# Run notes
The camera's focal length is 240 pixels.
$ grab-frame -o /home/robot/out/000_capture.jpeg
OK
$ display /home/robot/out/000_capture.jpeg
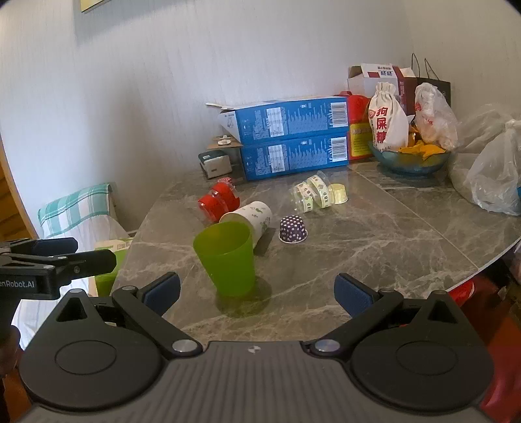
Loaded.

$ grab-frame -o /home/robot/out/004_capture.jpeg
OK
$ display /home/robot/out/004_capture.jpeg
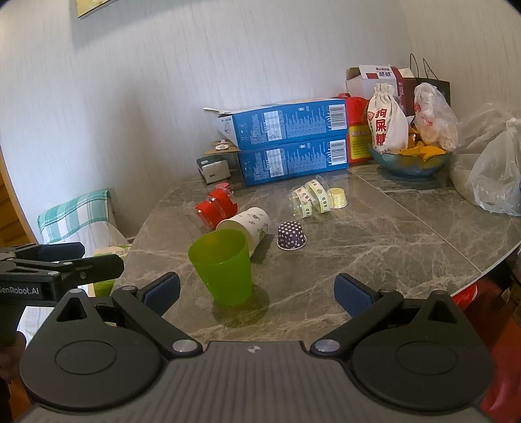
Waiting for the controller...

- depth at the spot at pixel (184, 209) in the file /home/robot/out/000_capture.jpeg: 0.589 m
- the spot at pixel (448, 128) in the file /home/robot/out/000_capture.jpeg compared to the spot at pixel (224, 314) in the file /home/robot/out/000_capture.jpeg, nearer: the spot at pixel (224, 314) in the file /home/robot/out/000_capture.jpeg
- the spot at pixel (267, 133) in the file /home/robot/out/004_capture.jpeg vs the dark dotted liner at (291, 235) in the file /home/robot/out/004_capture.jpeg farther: the spot at pixel (267, 133) in the file /home/robot/out/004_capture.jpeg
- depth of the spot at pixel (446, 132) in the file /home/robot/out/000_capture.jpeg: 0.422 m
